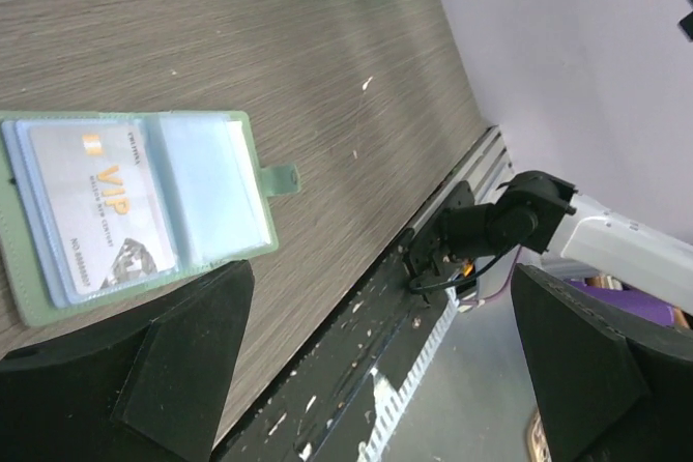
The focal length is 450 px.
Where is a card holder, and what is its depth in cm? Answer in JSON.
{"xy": [206, 243], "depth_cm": 28.0}
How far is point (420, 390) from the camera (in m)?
0.462
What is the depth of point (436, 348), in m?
0.501
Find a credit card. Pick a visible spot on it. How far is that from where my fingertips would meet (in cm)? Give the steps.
Where the fingertips would meet: at (378, 269), depth ≈ 14.9 cm
Credit card: at (96, 176), depth ≈ 23.6 cm
Forward = object depth - fingertip depth = 23.6 - 14.9 = 8.7 cm
Right of the fingertips ≈ -15.2 cm
Down from the fingertips ≈ -3.8 cm
Distance = √(forward² + right² + down²) = √(8.7² + (-15.2)² + (-3.8)²) = 17.9 cm
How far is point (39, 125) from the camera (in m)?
0.219
